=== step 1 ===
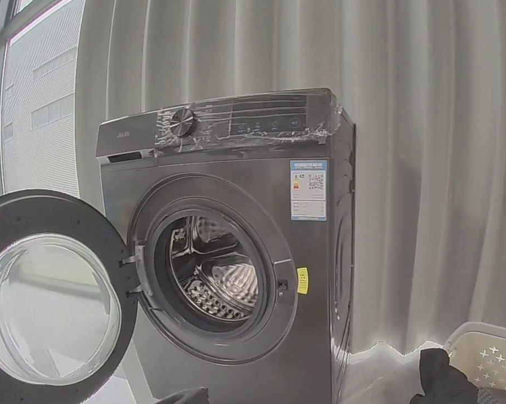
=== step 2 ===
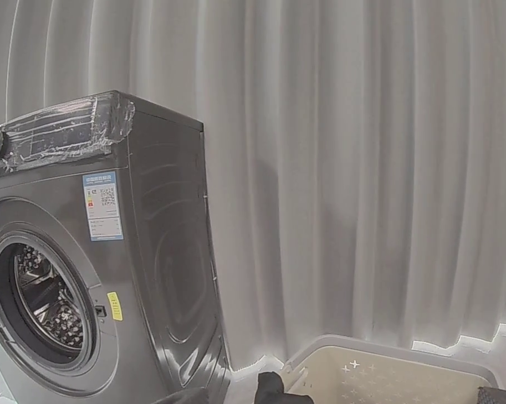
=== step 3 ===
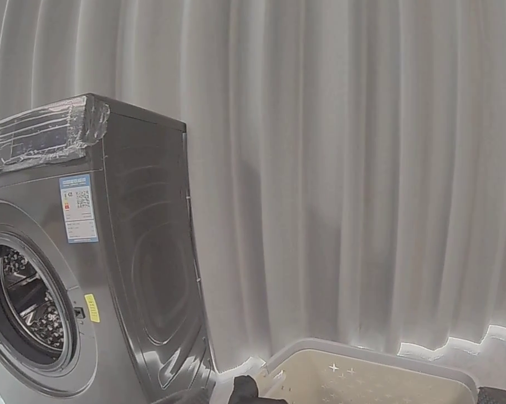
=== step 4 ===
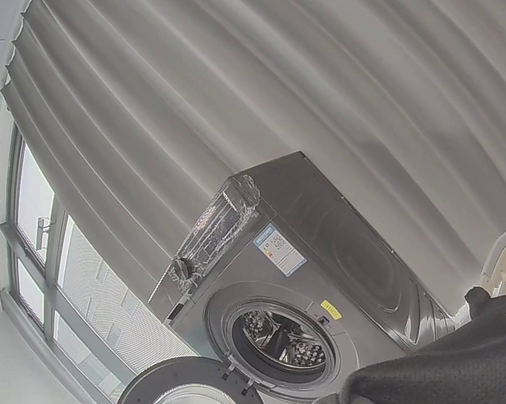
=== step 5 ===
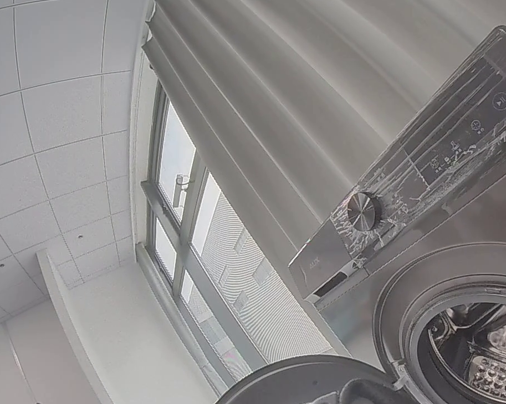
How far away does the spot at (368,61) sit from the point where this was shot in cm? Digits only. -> 84.4
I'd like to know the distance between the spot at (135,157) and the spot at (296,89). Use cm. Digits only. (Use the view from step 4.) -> 78.6
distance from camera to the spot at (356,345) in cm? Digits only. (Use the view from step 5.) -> 51.4
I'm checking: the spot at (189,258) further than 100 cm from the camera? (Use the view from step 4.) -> No.
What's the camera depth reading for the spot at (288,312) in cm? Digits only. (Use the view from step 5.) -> 199.0
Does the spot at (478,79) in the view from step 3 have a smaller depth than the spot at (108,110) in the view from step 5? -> Yes.
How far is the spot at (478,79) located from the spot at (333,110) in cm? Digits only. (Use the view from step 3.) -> 50.5
